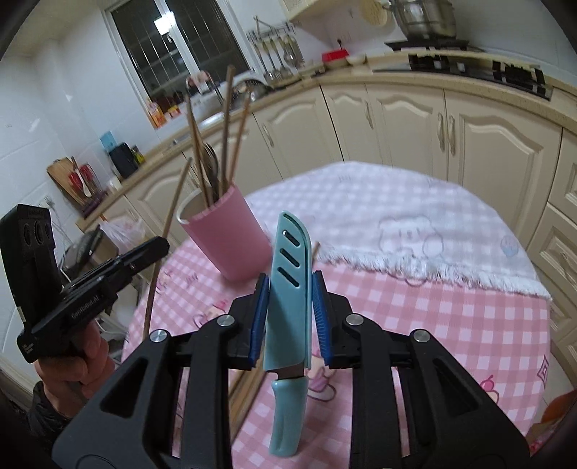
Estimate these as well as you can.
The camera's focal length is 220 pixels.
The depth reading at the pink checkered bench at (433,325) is 15 cm.
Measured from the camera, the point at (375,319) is 18 cm away.
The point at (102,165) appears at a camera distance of 114 cm.
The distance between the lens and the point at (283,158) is 126 cm.
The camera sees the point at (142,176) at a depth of 99 cm.
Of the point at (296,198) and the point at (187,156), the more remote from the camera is the point at (187,156).
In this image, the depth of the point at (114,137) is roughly 118 cm.
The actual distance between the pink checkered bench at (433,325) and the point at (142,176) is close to 130 cm.
